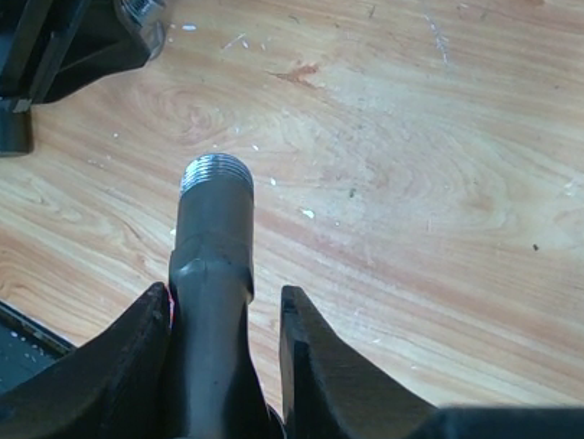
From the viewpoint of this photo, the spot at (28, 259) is 41 centimeters away.
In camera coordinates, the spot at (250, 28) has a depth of 33 centimeters.
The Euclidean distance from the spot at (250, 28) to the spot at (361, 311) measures 16 centimeters.
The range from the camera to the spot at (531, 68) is 27 centimeters.
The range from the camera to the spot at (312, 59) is 32 centimeters.
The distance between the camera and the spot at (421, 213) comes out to 30 centimeters.
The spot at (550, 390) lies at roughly 28 centimeters from the camera.
